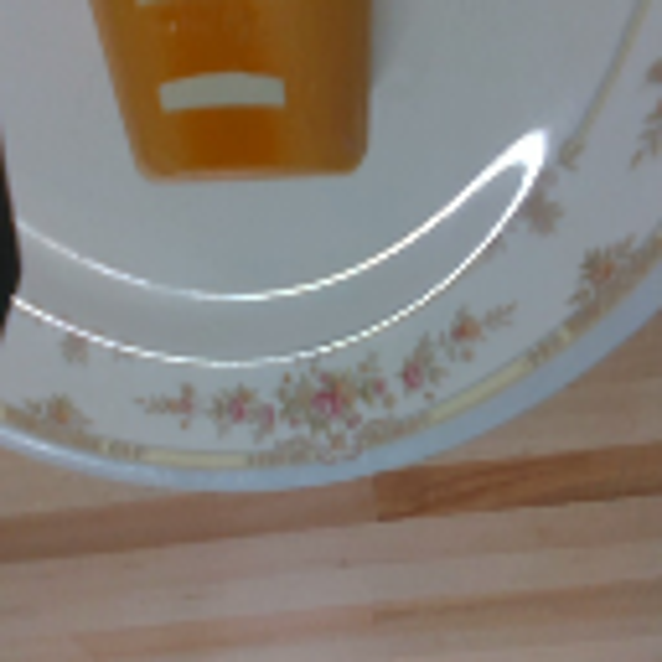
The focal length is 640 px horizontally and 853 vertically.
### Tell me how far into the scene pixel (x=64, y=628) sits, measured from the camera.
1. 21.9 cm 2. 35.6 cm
2

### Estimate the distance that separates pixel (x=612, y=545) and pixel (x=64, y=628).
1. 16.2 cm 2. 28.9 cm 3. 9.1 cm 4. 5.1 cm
2

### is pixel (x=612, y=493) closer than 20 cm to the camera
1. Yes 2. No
2

